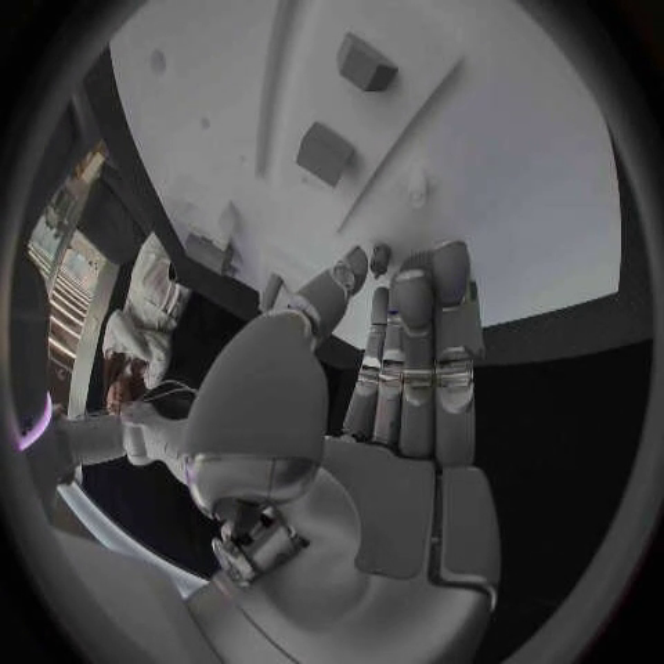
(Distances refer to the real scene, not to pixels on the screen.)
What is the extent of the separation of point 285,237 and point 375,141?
0.374ft

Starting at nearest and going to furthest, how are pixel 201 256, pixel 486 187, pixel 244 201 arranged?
pixel 486 187 < pixel 244 201 < pixel 201 256

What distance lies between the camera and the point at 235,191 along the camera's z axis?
0.414 ft

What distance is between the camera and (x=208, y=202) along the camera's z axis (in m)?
0.14

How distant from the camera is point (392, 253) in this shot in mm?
140

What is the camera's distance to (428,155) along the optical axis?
0.233ft

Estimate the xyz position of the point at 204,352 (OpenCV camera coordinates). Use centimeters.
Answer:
(-75.2, 8.7, 93.0)

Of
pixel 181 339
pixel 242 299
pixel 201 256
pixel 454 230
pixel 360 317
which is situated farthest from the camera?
pixel 181 339

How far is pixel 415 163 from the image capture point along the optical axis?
0.08m

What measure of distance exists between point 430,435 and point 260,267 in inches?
9.28

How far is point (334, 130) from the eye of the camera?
70 mm

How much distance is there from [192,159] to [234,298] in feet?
1.15

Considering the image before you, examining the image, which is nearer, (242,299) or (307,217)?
(307,217)

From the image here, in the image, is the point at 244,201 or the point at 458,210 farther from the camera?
the point at 244,201

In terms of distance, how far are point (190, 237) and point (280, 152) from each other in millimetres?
168

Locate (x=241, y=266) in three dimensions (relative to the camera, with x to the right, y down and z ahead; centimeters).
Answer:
(-13.5, -7.7, 24.7)

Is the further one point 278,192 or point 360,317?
point 360,317

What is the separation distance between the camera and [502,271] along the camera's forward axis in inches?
4.02

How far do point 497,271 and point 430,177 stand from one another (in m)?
0.08

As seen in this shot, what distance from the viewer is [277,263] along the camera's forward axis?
0.676 feet

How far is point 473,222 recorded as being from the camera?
8.7cm

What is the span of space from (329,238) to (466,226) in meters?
0.10

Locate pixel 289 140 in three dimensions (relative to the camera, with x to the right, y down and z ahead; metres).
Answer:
(-0.026, -0.089, 0.085)
